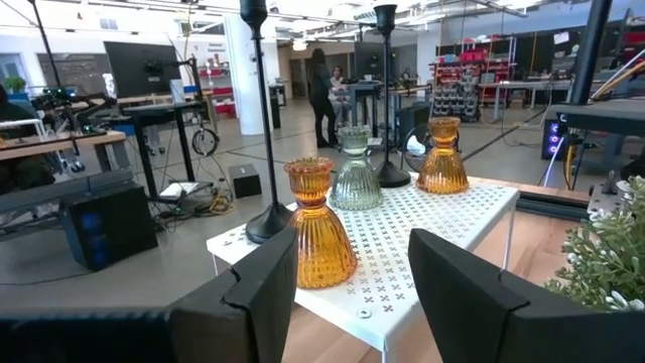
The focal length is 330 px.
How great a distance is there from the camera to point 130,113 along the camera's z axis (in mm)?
2785

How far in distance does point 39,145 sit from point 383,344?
274.4cm

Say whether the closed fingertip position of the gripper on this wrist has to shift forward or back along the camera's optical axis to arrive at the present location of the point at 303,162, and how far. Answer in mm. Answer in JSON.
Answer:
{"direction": "forward", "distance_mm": 152}

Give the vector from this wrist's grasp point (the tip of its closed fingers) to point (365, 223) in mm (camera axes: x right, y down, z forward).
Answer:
(34, 24, 252)

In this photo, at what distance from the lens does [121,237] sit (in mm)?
2242

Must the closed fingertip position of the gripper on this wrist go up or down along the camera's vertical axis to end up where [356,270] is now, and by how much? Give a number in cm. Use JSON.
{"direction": "down", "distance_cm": 5.4}

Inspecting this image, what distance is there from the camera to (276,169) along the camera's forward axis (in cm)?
396.2

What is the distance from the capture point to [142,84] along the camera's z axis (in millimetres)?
2761

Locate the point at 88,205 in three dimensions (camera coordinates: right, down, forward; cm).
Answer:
(-151.7, 13.3, 206.7)

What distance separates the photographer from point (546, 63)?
15.818 ft

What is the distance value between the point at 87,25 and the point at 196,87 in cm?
257.1

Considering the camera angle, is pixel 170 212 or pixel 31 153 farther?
pixel 170 212

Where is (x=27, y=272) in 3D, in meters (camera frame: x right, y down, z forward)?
(-2.008, 0.596, 2.180)

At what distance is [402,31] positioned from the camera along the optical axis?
506.1 centimetres

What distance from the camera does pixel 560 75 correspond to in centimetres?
477.1

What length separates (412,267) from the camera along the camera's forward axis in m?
0.104

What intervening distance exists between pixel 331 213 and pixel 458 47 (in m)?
5.596

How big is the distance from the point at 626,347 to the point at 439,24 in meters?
5.752

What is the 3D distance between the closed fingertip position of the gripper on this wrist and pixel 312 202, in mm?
149

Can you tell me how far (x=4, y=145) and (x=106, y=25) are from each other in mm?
3161

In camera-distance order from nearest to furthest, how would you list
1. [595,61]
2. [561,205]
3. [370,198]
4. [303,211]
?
[303,211] → [370,198] → [561,205] → [595,61]

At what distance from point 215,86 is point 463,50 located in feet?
13.397

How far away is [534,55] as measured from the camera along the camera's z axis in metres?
4.819

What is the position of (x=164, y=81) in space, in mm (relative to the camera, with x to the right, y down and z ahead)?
(-1455, -935, 2939)

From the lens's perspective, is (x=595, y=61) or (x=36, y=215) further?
(x=36, y=215)

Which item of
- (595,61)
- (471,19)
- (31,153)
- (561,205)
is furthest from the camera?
(471,19)

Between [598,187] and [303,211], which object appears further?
[598,187]
